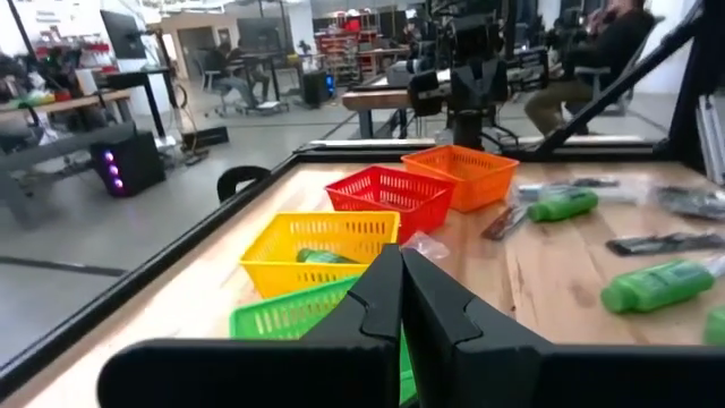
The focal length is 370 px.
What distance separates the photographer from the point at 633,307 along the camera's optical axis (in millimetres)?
337

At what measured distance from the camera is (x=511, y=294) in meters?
0.39

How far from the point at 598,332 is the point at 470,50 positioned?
0.38 meters

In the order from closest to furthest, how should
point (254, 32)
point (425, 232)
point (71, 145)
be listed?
point (425, 232)
point (71, 145)
point (254, 32)

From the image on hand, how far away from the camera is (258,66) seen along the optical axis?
4.33 meters

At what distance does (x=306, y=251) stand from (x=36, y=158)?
3.36 m

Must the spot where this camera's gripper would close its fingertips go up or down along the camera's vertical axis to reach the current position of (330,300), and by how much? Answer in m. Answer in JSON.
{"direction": "down", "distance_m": 0.063}

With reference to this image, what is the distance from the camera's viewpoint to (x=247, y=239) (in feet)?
1.79

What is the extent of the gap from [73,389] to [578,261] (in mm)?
530

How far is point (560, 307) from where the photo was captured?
1.184 feet

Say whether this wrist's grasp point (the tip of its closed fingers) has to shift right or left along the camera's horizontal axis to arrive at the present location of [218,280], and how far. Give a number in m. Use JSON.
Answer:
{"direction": "left", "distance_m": 0.192}

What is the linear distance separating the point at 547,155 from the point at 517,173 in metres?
0.10

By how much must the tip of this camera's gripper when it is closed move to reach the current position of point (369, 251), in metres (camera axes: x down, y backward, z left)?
(0.035, -0.350, 0.004)

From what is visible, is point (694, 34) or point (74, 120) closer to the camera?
point (694, 34)

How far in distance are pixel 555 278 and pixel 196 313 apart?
39.6cm

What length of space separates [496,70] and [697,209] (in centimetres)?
34.0

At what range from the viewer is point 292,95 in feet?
14.75

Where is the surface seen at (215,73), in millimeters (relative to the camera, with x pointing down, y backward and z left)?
(-1550, -4199, 1712)

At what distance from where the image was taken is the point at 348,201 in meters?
0.52

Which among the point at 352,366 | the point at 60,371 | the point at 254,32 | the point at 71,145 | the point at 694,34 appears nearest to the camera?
the point at 352,366

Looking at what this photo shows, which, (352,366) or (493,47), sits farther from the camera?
(493,47)

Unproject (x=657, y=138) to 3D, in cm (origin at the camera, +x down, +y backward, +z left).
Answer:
(-13.5, -71.2, -57.4)

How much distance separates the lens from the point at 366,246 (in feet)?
1.51

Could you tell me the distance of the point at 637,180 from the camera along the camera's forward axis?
0.62 metres

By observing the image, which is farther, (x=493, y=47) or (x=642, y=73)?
(x=642, y=73)

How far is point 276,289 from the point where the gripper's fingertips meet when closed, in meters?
0.30

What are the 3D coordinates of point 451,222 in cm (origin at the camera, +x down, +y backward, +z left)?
(2.2, -53.9, -12.7)
